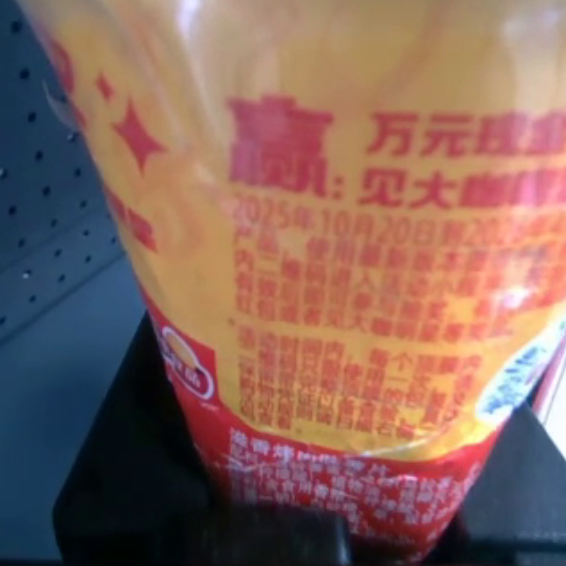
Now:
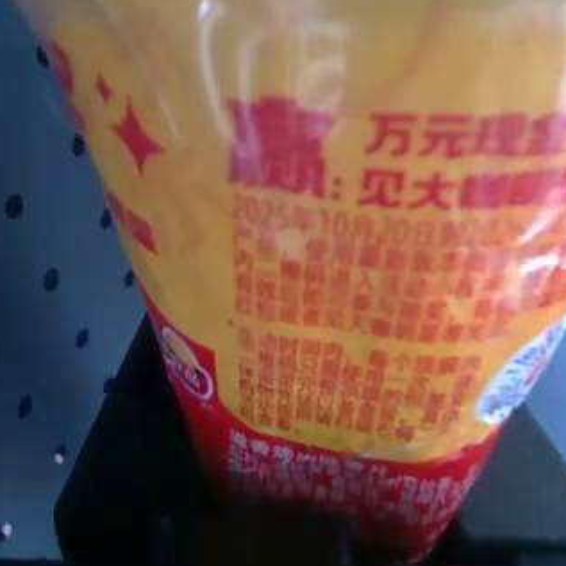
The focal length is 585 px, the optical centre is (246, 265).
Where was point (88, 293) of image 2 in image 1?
[48, 135]
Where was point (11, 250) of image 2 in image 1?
[18, 95]
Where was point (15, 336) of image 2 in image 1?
[8, 136]
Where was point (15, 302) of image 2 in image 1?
[13, 120]
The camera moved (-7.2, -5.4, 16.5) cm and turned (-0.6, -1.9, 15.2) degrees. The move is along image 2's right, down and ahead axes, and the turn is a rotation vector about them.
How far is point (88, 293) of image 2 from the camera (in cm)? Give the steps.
In image 1: (48, 135)
Lens distortion: small
Without the rotation = (48, 135) rotated by (0.6, 1.9, -15.2) degrees = (41, 184)
Disparity in y = 184 - 293 = -109 px
Pixels from centre = 184 - 265 = -81 px
Depth = (focal length * move down - pixels from centre * move ahead) / disparity = (585 * (-5.4) - (-81) * 16.5) / (-109) = (-3159 - (-1336.5)) / (-109) = -1822.5 / (-109) = 16.7 cm
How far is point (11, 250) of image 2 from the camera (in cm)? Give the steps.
In image 1: (18, 95)
Lens distortion: small
Without the rotation = (18, 95) rotated by (0.6, 1.9, -15.2) degrees = (3, 153)
Disparity in y = 153 - 250 = -97 px
Pixels from centre = 153 - 265 = -112 px
Depth = (focal length * move down - pixels from centre * move ahead) / disparity = (585 * (-5.4) - (-112) * 16.5) / (-97) = (-3159 - (-1848)) / (-97) = -1311 / (-97) = 13.5 cm
